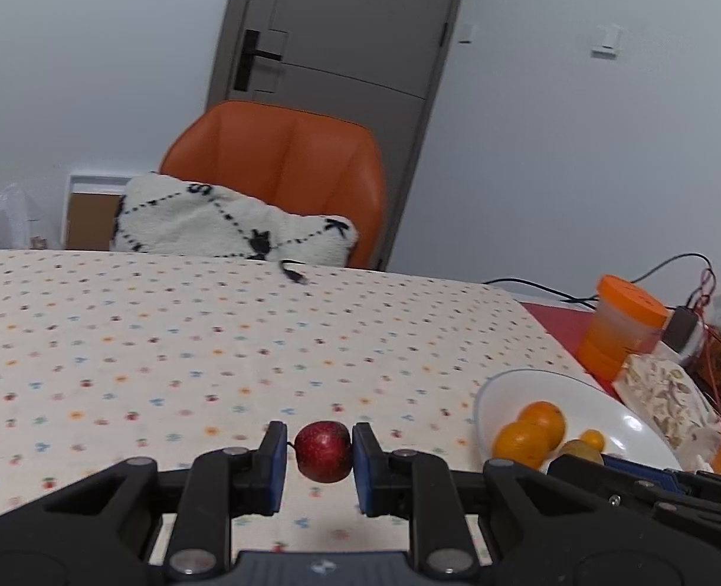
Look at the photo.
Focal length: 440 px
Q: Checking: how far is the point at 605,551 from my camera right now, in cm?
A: 5.4 cm
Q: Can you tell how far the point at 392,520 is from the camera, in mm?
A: 223 mm
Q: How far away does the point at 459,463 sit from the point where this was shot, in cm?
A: 28.1 cm
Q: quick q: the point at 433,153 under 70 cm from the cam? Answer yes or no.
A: No
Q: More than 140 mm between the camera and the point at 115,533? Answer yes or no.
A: No
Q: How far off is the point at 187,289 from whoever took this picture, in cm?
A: 39.3 cm
